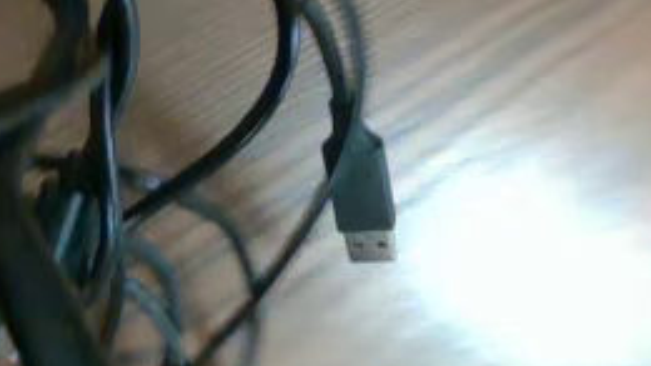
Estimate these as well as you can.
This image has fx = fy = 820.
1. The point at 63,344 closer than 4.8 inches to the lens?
Yes
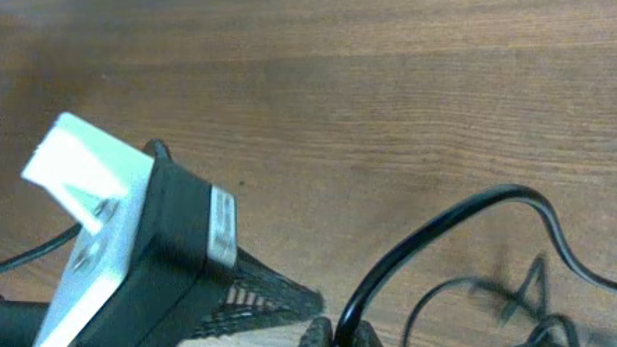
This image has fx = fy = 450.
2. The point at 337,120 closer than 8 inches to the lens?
No
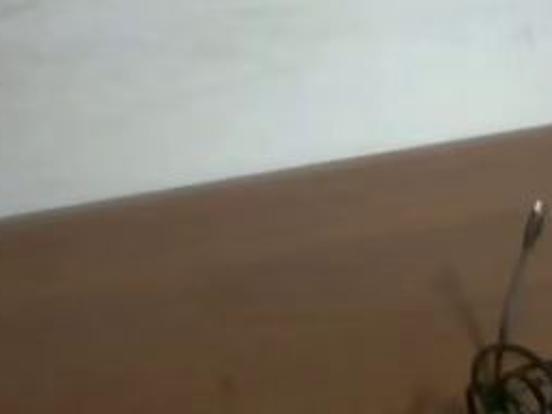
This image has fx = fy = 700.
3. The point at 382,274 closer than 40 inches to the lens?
Yes
